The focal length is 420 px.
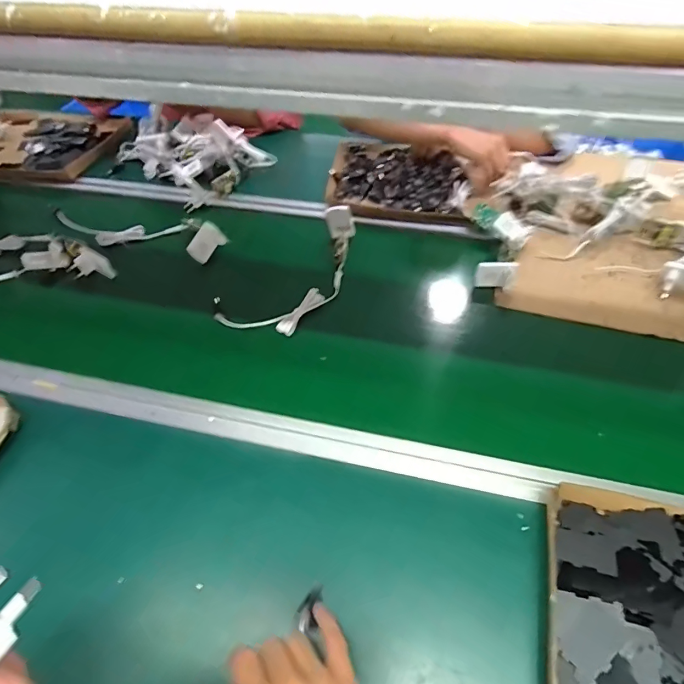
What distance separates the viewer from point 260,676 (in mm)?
288

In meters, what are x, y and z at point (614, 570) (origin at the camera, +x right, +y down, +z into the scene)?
(0.245, 0.206, 0.379)

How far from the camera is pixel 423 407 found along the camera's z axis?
39.63 inches

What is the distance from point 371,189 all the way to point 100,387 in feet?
1.833

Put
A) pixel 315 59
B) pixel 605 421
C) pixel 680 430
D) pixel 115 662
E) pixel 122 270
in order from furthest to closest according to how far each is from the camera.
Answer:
1. pixel 605 421
2. pixel 680 430
3. pixel 122 270
4. pixel 115 662
5. pixel 315 59

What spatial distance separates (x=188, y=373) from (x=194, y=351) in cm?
4.1

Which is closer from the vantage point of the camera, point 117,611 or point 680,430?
point 117,611

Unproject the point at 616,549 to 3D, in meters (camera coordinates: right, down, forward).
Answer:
(0.254, 0.192, 0.390)

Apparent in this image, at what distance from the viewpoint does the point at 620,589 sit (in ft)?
1.212

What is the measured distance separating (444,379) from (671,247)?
0.494 meters

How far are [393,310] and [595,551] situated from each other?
0.627 metres

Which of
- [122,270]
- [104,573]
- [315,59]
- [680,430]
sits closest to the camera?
[315,59]

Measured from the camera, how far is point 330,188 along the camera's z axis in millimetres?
799

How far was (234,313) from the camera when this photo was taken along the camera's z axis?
743 millimetres

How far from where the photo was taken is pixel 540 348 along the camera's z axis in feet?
3.138

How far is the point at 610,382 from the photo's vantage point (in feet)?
2.941

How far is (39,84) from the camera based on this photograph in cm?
24.3

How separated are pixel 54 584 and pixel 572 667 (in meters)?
0.475

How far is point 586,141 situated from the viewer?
1.486 meters

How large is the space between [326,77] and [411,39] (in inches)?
2.24

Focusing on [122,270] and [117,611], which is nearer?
[117,611]

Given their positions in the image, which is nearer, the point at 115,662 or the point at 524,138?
the point at 115,662

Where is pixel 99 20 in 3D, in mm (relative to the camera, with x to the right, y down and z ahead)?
(-124, -165, 216)
